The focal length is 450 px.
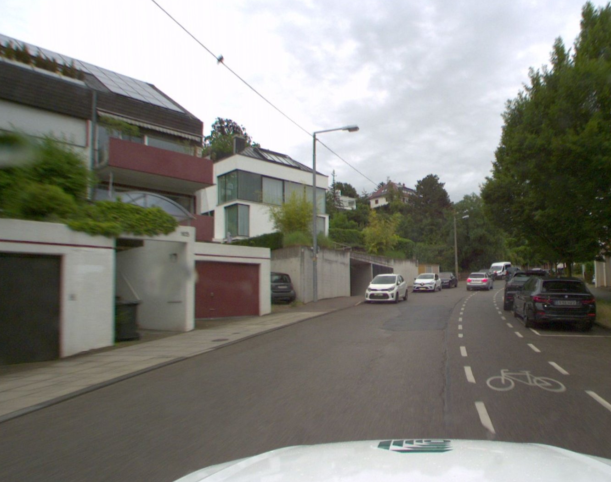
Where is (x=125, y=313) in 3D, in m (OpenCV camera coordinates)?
(-3.91, 1.68, 11.27)

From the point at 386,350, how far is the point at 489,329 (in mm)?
4266

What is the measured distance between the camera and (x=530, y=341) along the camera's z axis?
357 inches

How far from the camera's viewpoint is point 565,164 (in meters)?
11.5

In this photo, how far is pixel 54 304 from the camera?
10.5 metres

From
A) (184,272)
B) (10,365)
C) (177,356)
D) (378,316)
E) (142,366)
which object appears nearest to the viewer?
(142,366)

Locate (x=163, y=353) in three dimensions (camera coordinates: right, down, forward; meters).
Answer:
(-2.60, 2.18, 9.33)

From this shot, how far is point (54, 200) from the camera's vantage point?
11.3 metres

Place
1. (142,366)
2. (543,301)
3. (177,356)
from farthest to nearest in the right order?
(543,301) → (177,356) → (142,366)

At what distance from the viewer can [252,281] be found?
60.9 feet

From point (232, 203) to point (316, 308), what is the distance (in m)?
22.5

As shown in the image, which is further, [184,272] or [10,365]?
[184,272]

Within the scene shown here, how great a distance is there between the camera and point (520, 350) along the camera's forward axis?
8053mm

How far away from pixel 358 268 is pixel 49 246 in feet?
83.0

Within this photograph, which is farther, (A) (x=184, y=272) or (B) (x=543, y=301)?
(A) (x=184, y=272)

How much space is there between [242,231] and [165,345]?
29754 mm

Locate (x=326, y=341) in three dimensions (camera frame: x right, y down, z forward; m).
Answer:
(0.55, 2.29, 10.29)

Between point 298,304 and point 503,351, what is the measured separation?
46.7ft

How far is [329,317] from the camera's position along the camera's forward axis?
16.2 metres

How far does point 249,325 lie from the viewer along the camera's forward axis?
553 inches

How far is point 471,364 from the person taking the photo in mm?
6836

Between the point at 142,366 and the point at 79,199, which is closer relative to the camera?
the point at 142,366

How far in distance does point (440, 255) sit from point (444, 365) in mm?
72076
